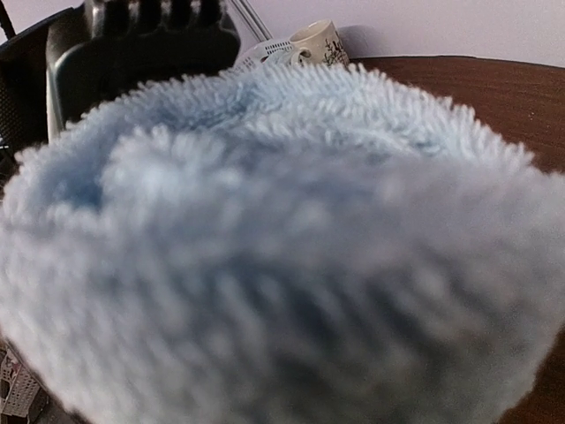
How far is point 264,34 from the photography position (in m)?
0.745

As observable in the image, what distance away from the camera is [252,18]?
708 millimetres

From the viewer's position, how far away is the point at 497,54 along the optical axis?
0.385 metres

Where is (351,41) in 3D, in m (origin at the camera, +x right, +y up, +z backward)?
(0.147, 0.380, -0.595)

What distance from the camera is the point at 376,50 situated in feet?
1.883

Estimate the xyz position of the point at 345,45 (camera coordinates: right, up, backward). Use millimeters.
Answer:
(137, 383, -616)

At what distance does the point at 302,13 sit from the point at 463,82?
16.41 inches

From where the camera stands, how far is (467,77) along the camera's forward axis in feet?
1.334

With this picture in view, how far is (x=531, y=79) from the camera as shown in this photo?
32.9 centimetres

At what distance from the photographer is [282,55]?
2.155ft

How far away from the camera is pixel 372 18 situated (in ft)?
1.660

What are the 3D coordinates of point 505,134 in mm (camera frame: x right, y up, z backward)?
(286, 99, -311)

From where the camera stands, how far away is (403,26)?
0.478 m
